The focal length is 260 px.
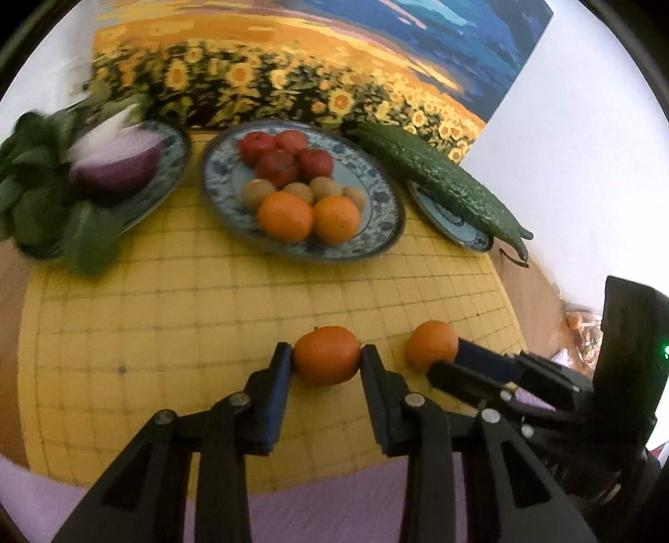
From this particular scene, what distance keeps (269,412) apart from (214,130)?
268mm

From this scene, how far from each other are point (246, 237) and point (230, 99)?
0.17 meters

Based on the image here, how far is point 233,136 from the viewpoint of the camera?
0.625 feet

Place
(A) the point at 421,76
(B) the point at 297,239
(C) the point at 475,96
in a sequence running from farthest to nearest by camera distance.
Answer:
(C) the point at 475,96 > (A) the point at 421,76 > (B) the point at 297,239

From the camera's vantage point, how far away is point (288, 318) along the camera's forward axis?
0.495 feet

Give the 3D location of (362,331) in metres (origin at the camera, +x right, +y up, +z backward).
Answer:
(0.026, -0.031, -0.164)

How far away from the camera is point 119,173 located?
0.328ft

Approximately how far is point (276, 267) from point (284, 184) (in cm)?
6.1

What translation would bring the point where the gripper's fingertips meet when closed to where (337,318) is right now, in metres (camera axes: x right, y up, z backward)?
(0.009, 0.013, -0.032)

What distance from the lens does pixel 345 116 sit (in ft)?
0.79

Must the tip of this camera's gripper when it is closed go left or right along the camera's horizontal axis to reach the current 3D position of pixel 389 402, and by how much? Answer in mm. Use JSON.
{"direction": "right", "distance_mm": 22}

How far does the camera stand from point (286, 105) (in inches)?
8.54

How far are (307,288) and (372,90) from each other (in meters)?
0.23

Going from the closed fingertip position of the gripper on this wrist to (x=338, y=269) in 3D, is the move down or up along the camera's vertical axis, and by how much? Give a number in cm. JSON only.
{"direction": "up", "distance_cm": 4.6}

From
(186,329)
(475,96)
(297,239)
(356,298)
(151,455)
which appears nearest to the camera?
(151,455)

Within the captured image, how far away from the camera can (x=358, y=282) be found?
18.2cm

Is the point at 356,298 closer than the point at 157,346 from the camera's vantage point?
No

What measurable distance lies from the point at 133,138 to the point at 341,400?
209 mm

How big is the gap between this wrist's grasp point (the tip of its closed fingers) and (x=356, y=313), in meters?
0.05

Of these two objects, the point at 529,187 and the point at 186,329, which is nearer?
the point at 186,329

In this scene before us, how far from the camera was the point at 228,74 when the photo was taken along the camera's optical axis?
0.17 metres

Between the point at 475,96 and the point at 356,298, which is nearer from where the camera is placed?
the point at 356,298

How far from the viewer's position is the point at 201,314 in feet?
0.43

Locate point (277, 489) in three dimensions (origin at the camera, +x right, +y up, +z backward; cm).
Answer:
(-2.4, -10.7, -10.1)

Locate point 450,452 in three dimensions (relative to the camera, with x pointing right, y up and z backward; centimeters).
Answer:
(3.4, -4.5, -5.2)

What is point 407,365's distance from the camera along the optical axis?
6.45 inches

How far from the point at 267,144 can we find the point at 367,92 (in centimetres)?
14.2
